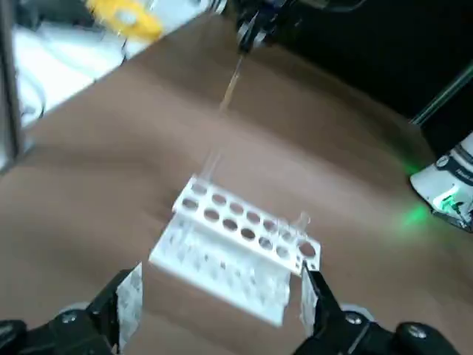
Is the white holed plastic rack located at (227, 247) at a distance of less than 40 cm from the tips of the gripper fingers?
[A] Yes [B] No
A
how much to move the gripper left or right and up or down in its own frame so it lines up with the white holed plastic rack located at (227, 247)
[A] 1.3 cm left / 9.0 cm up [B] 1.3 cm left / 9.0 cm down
B
